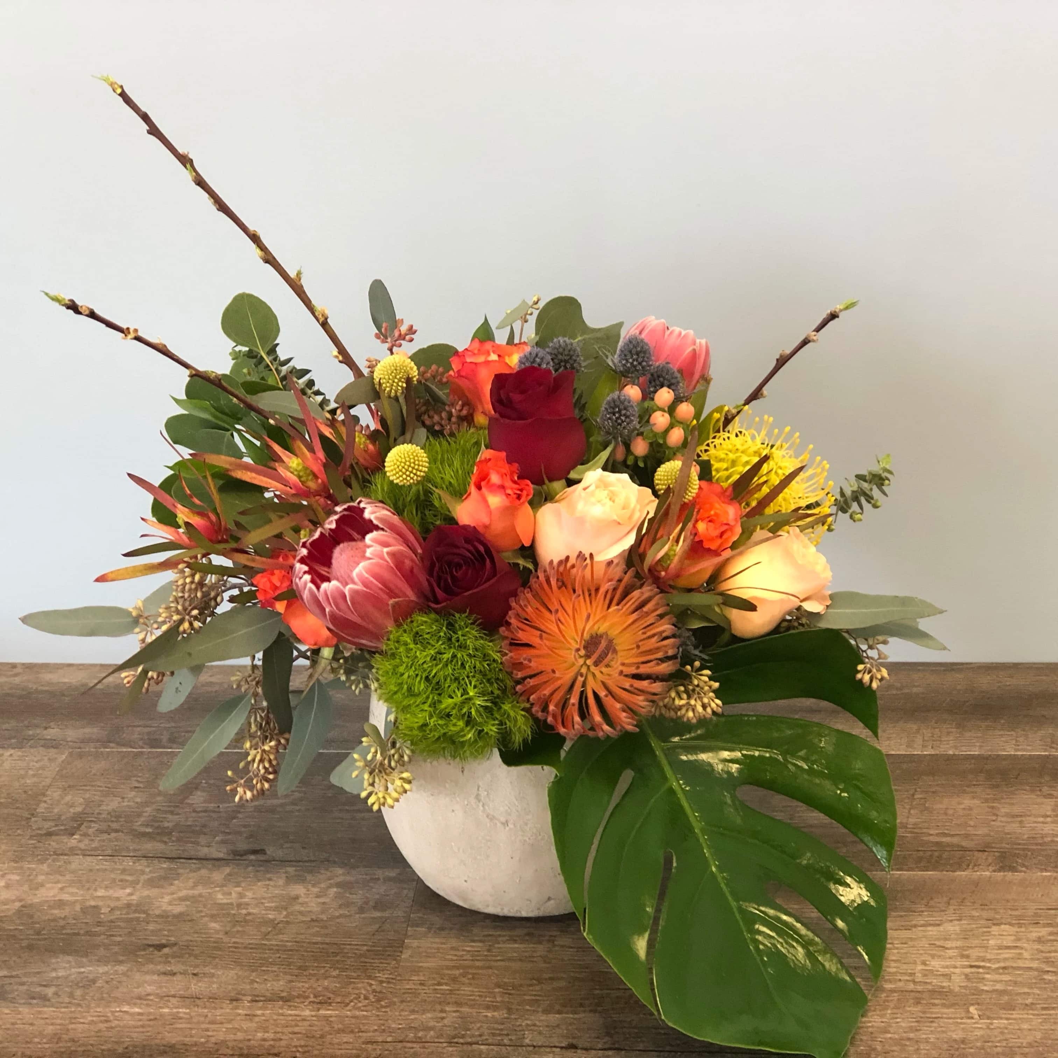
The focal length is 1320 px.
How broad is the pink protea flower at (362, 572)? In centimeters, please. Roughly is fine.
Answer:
8
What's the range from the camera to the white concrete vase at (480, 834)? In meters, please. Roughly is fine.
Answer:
0.84
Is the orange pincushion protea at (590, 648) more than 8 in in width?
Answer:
No.
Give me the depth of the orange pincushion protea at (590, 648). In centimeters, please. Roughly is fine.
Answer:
72
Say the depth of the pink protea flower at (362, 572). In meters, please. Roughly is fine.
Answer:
0.72
